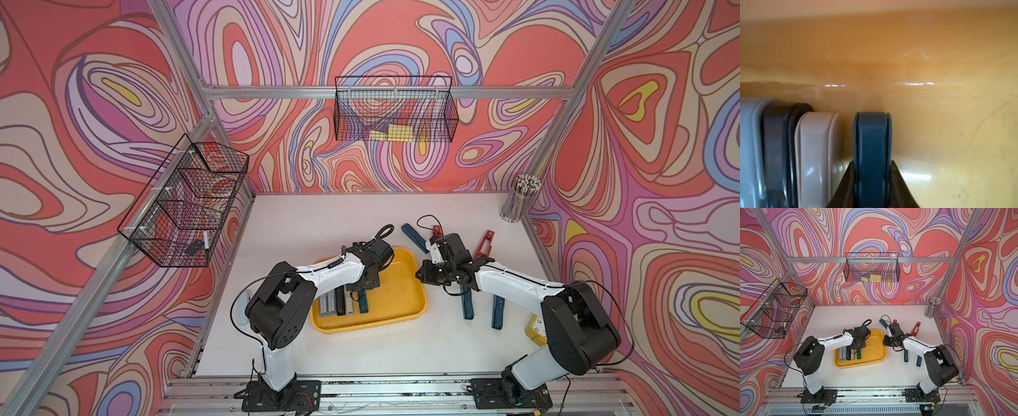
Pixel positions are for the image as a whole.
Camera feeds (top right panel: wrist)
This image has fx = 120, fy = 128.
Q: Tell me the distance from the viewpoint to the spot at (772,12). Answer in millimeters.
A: 96 mm
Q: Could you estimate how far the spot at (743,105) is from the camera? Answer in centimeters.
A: 7.5 cm
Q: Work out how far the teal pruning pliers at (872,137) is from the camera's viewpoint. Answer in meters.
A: 0.078 m
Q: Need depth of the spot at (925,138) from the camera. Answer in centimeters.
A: 11.5 cm
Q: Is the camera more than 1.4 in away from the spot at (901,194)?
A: yep
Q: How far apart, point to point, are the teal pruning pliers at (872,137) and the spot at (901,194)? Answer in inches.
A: 1.3 in
